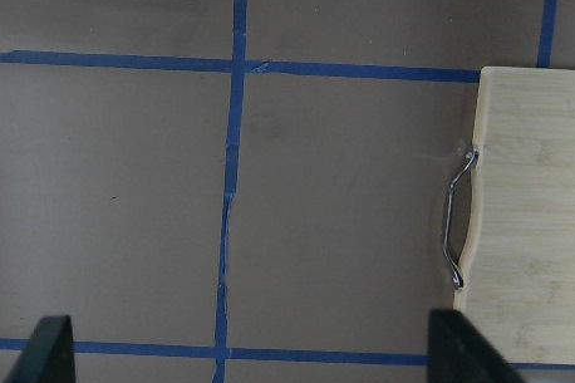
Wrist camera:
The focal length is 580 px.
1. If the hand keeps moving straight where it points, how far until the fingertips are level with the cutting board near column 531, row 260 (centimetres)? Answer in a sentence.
The along-axis distance from the fingertips to the cutting board near column 531, row 260 works out to 29.1 centimetres.
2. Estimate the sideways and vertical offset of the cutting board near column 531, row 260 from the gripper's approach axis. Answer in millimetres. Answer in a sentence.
To center the cutting board near column 531, row 260 on the tool axis, the gripper moves 246 millimetres right and 89 millimetres down.
